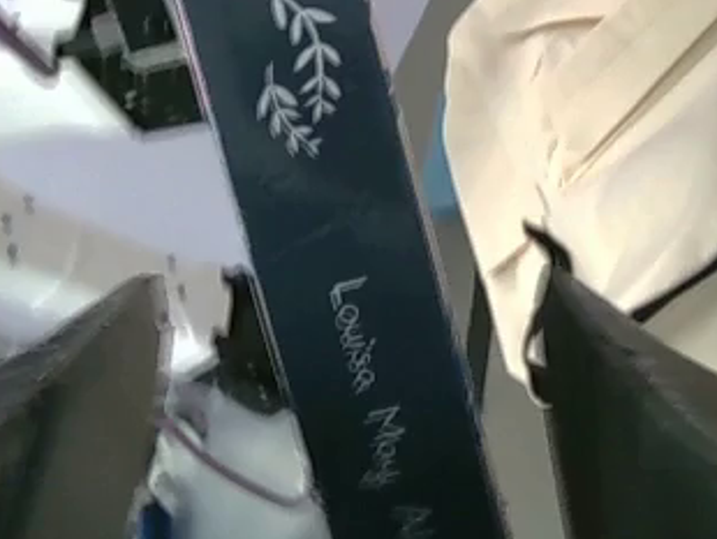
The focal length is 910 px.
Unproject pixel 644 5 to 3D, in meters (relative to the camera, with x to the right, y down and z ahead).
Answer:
(0.138, -0.127, 0.424)

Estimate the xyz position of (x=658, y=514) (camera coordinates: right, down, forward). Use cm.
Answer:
(3.0, 2.4, 9.3)

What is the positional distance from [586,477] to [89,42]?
0.986 ft

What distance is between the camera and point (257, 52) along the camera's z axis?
0.102 meters

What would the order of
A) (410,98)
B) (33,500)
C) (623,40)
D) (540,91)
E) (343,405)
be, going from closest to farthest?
(33,500) < (343,405) < (623,40) < (540,91) < (410,98)

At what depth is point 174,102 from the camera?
36.8cm

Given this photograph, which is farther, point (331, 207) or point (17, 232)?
point (17, 232)

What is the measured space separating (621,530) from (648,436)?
0.017 metres

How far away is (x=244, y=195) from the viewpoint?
0.105 meters

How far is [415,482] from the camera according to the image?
0.371ft

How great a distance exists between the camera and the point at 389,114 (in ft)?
0.338

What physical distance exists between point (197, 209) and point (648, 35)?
611mm

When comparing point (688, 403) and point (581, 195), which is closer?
point (688, 403)

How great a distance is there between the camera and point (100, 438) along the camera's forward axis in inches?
4.41

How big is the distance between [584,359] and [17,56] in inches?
11.82

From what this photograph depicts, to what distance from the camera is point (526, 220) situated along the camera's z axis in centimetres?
52.7

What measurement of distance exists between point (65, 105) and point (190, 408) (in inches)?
26.99

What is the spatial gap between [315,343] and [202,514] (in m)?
0.914

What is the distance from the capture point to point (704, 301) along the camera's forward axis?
1.233 ft

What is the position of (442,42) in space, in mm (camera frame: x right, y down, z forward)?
(75, -202, 789)

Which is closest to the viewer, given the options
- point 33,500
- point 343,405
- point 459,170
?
point 33,500

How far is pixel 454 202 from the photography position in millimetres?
662

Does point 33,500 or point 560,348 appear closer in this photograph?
point 33,500
